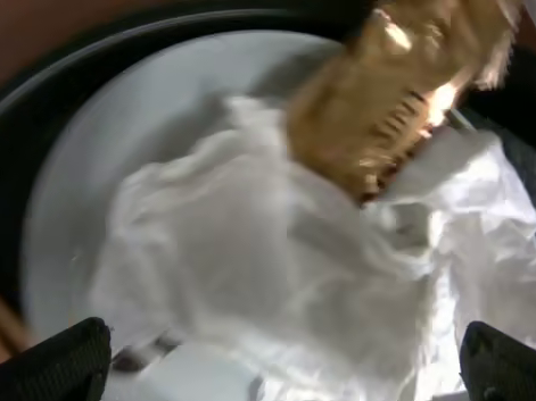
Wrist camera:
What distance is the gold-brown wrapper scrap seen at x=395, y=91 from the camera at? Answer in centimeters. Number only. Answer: 11.6
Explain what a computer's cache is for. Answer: A cache keeps frequently used data close at hand so the computer can get it faster.
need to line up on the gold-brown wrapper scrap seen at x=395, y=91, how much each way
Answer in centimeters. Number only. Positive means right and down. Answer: [3.5, -5.5]
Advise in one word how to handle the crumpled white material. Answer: Gently
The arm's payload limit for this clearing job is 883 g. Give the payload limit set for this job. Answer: 883 g
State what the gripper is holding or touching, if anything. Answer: Nothing clearly held
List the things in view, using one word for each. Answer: plate, wrapper, tissue, gripper
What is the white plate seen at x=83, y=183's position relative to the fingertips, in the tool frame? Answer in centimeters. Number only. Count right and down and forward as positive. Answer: [-8.9, -1.1, 7.9]
